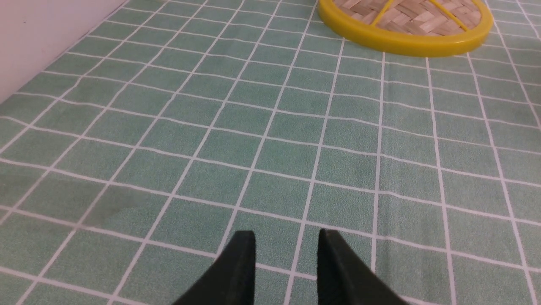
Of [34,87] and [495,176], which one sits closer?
[495,176]

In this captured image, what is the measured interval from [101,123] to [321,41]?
0.249 metres

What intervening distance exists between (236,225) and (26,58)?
282 millimetres

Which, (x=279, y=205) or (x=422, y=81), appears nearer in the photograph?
(x=279, y=205)

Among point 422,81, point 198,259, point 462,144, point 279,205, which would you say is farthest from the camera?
point 422,81

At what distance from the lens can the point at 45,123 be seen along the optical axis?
30.6 centimetres

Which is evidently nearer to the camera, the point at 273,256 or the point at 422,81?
the point at 273,256

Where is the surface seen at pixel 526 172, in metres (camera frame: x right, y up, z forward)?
(0.192, -0.012, 0.291)

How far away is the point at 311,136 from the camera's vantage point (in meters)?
0.308

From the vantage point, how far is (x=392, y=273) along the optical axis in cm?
22.2

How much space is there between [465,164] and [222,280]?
262 mm

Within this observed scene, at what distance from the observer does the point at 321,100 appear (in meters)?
0.345

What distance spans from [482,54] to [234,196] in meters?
0.342

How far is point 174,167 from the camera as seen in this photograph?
27.6 cm

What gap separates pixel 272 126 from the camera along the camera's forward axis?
31.5 cm

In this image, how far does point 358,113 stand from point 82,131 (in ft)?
0.745

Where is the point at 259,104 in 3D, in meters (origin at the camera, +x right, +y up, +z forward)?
(-0.012, 0.046, 0.337)

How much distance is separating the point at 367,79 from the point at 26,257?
31.0cm

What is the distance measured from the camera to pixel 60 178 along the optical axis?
0.867ft

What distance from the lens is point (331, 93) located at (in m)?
0.354

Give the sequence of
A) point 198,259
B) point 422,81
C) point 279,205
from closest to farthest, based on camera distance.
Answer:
point 198,259, point 279,205, point 422,81

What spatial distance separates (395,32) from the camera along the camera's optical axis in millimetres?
414

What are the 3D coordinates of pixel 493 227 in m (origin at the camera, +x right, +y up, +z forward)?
(0.144, -0.046, 0.250)
